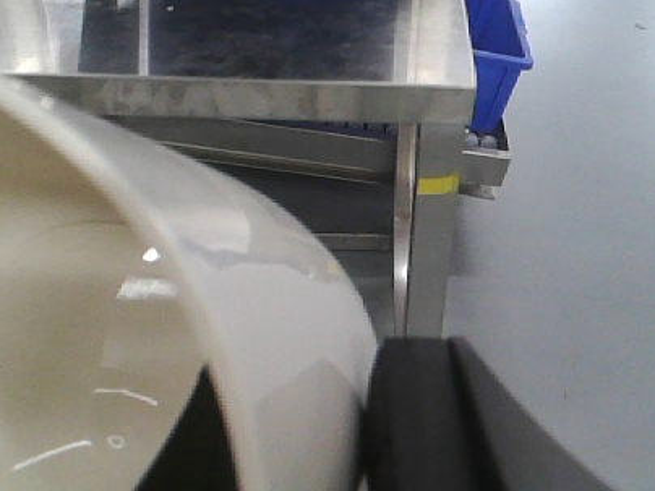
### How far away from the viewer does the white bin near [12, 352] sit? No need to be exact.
0.17 m

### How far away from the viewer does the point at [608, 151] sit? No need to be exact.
1.66 m

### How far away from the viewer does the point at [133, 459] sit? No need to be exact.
0.17 m

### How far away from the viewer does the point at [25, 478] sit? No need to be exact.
0.17 m

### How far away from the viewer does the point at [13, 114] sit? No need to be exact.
0.12 m

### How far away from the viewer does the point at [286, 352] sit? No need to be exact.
0.10 m

